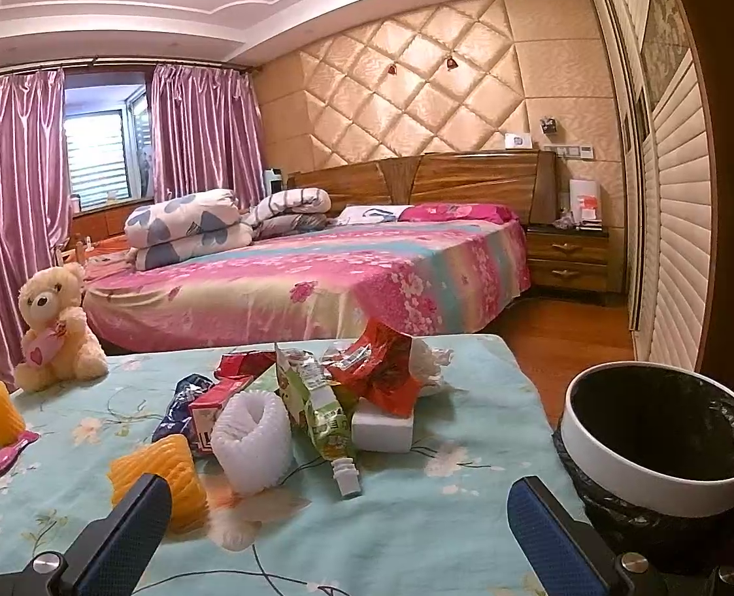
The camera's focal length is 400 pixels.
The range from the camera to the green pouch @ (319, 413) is 0.29 m.
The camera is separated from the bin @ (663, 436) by 0.31 m.
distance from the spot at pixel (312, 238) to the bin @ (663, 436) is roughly 1.73 m
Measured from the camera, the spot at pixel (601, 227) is 2.02 m away.
